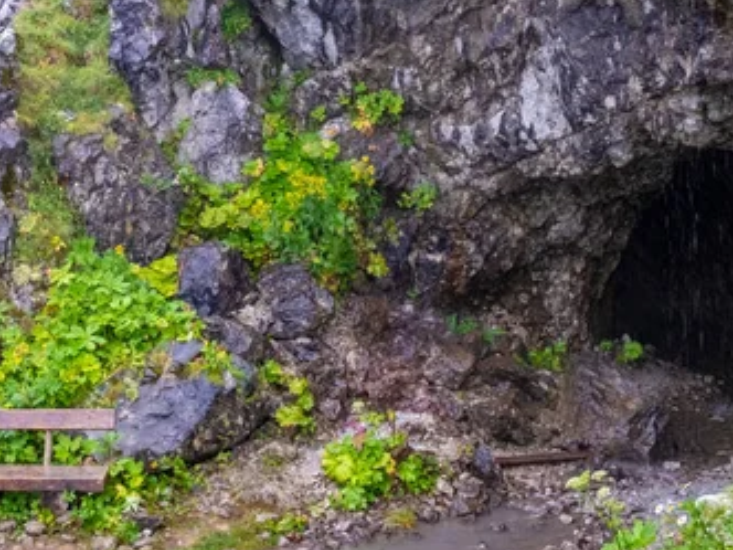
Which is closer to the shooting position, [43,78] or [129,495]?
[129,495]

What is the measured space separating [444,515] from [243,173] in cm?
544

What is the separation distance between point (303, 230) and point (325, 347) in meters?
1.65

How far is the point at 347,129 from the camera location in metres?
13.4

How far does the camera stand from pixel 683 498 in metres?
10.5

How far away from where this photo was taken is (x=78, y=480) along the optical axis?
10120 mm

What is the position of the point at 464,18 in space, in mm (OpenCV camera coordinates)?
(1335, -3506, 12806)

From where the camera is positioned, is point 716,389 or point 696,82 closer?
point 696,82

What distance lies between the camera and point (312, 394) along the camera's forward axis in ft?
40.2

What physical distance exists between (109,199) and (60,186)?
2.28ft

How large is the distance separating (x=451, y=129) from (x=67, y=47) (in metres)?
5.66

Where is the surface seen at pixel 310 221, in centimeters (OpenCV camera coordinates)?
(-80, -75, 1313)

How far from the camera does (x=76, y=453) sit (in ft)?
34.9

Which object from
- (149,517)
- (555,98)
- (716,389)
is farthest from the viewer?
(716,389)

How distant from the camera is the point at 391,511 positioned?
1058 cm

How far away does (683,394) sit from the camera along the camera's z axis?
48.6 feet

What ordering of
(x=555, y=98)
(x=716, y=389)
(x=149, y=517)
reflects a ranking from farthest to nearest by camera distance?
(x=716, y=389), (x=555, y=98), (x=149, y=517)

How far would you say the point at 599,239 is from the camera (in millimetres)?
14336

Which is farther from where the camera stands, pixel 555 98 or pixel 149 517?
pixel 555 98

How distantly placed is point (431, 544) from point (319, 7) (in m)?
7.37

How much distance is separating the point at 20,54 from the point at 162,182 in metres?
2.87

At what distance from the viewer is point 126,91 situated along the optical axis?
13.1 metres

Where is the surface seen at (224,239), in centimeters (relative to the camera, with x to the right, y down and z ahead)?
(-197, -49, 1283)
